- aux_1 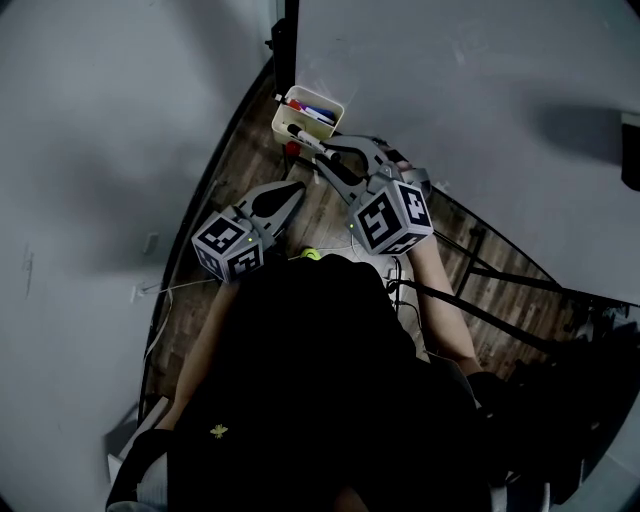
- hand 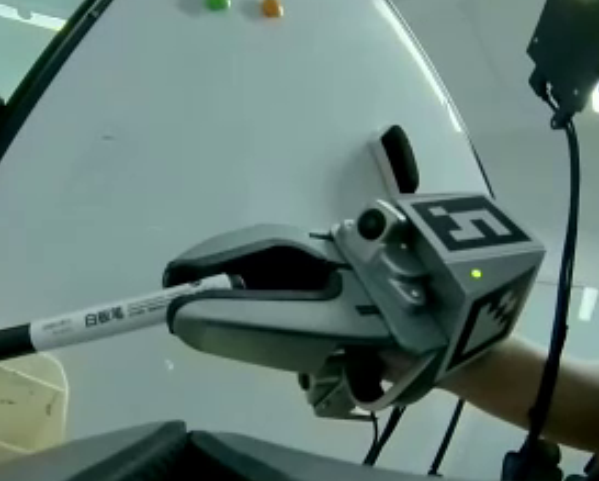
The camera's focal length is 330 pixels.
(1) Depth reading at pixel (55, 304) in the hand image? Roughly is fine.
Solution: Approx. 21 cm.
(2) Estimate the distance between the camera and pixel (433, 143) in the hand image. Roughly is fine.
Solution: Approx. 67 cm.
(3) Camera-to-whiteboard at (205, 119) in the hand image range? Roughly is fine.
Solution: Approx. 30 cm.
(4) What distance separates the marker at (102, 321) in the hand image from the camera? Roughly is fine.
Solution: Approx. 13 cm.
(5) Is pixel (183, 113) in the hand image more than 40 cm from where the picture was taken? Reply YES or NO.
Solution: NO.
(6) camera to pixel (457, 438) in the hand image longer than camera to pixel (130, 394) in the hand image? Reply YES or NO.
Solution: YES.
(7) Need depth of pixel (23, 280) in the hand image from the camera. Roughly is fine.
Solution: Approx. 19 cm.
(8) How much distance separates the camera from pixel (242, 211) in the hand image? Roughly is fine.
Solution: Approx. 34 cm.
